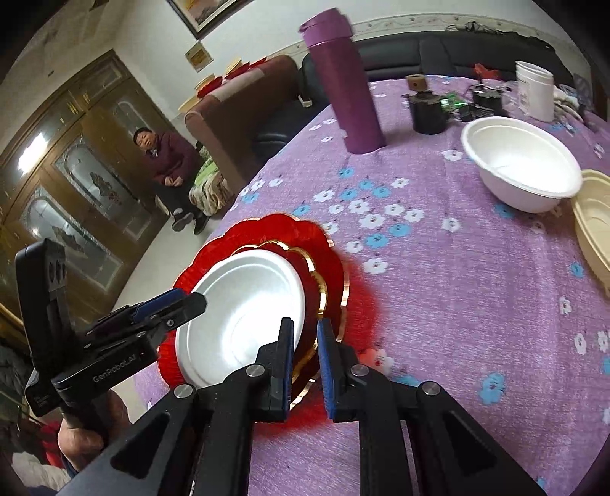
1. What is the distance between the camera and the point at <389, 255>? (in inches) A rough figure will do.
That's 8 in.
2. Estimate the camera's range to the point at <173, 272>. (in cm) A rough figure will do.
Maybe 189 cm.
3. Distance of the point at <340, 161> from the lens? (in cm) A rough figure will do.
The depth is 32 cm.
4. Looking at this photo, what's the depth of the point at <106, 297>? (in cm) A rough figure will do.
Its depth is about 216 cm.
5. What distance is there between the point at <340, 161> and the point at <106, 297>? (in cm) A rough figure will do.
About 315 cm.
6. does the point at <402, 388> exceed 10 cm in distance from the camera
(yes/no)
No
